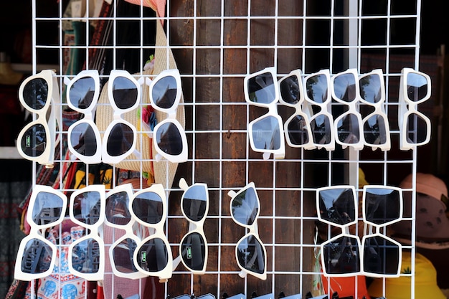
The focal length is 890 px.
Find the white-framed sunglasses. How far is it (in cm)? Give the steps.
Location: (157, 241)
Endpoints: (148, 187), (160, 281)
Size in the image = sqrt((160 - 148)**2 + (281 - 187)**2) = 95 px
Physical size ~ 14.2 cm
Depth = focal length * physical size / size in the image = 890 * 14.2 / 95 = 133.0 cm
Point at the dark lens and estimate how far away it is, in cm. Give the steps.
Location: (251, 254)
Endpoints: (244, 237), (257, 272)
Size in the image = sqrt((257 - 244)**2 + (272 - 237)**2) = 37 px
Physical size ~ 5.6 cm
Depth = focal length * physical size / size in the image = 890 * 5.6 / 37 = 134.7 cm
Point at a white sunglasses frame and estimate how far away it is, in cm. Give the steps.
Location: (249, 233)
Endpoints: (243, 187), (254, 276)
Size in the image = sqrt((254 - 243)**2 + (276 - 187)**2) = 90 px
Physical size ~ 13.5 cm
Depth = focal length * physical size / size in the image = 890 * 13.5 / 90 = 133.5 cm
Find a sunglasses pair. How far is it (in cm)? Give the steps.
Location: (41, 126)
Endpoints: (39, 163), (42, 70)
Size in the image = sqrt((42 - 39)**2 + (163 - 70)**2) = 93 px
Physical size ~ 14.0 cm
Depth = focal length * physical size / size in the image = 890 * 14.0 / 93 = 134.0 cm
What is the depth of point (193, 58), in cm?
140.0
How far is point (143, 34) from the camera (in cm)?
165.8
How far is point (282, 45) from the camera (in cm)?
140.9
